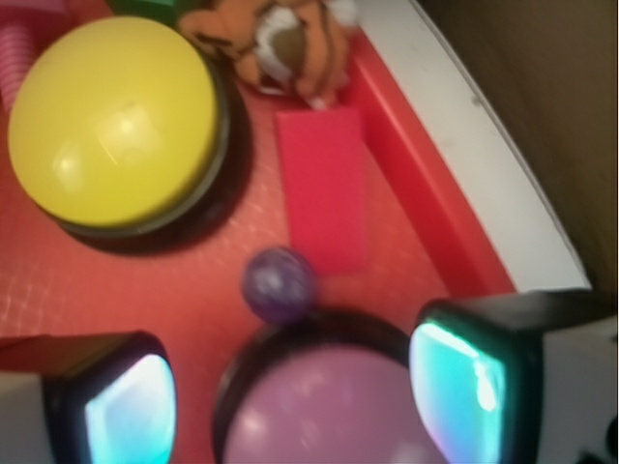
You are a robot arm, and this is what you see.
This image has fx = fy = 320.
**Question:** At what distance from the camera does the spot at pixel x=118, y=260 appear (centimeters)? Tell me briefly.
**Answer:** Roughly 12.5 centimeters from the viewpoint.

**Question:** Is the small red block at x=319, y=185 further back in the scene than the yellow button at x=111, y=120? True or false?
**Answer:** True

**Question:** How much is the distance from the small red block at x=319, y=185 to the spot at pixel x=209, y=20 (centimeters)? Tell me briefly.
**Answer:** 7.0 centimeters or so.

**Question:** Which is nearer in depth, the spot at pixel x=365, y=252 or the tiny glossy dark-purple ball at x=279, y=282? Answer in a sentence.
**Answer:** Pretty sure it's the tiny glossy dark-purple ball at x=279, y=282.

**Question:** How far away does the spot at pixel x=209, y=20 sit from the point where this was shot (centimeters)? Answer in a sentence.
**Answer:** It's 10.8 centimeters away.

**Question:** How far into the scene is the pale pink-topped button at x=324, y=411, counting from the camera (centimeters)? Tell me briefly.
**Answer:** 9.3 centimeters from the camera.

